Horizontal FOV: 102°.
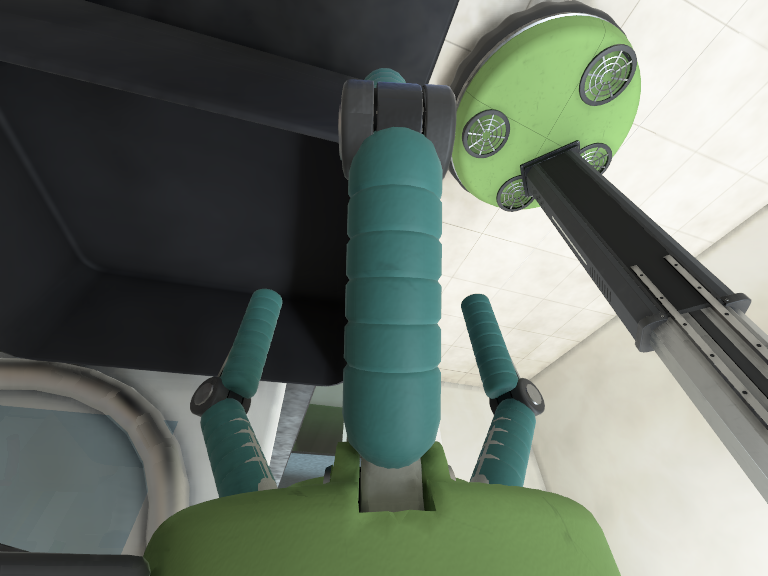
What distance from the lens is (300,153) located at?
1.022ft

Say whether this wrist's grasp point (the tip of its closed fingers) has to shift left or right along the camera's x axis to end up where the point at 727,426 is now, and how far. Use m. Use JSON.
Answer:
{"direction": "right", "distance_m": 0.493}

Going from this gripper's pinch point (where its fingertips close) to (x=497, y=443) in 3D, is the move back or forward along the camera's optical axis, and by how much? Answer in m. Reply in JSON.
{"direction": "back", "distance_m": 0.033}

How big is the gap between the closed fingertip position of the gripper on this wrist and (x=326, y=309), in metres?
0.345

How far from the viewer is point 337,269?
42.5 centimetres

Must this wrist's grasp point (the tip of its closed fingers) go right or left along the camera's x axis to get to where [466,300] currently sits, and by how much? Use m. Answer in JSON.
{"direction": "right", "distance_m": 0.043}

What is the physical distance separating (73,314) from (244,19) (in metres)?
0.373

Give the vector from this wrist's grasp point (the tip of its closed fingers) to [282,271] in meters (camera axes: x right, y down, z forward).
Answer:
(-0.136, -0.008, 0.295)

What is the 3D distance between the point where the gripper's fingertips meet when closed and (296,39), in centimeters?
23.2

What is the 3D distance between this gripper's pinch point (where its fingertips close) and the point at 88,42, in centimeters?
20.9

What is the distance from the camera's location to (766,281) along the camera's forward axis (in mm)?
1346

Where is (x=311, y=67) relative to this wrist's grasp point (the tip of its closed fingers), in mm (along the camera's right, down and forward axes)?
(-56, -166, 124)

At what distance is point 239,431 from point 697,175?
6.138ft

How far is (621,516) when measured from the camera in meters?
1.693

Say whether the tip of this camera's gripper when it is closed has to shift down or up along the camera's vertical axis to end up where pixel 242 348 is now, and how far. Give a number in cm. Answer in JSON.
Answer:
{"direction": "down", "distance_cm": 3.9}

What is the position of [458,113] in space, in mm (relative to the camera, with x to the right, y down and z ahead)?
(223, -522, 925)

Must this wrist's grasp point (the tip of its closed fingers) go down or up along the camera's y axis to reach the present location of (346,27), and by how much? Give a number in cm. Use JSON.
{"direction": "up", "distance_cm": 19.2}

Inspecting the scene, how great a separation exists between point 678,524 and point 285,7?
232.4 centimetres

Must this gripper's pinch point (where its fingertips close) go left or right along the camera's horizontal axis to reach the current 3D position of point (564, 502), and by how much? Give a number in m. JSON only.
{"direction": "right", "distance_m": 0.029}

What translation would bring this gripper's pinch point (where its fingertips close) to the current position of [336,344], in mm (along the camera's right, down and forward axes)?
(-61, 92, 290)
